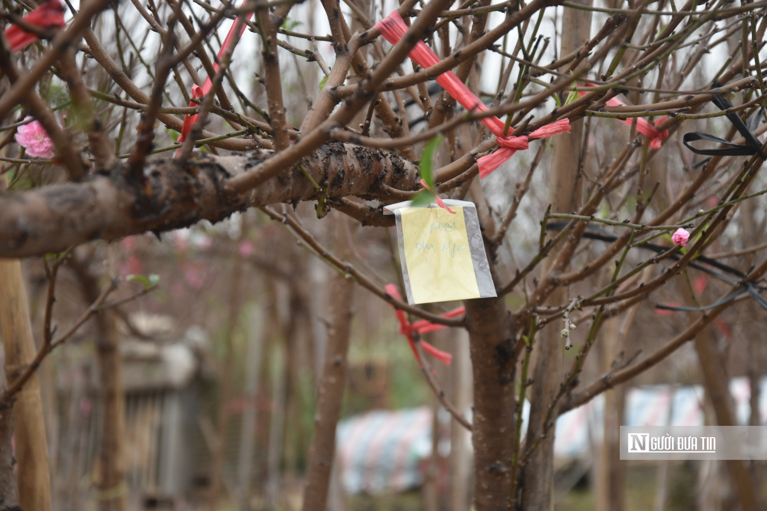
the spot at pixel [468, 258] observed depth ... 30.1 inches
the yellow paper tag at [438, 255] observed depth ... 29.8 inches
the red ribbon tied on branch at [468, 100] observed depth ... 29.8 inches
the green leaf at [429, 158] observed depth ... 21.4 inches
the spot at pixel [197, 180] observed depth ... 23.7 inches
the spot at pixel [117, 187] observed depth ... 22.2 inches
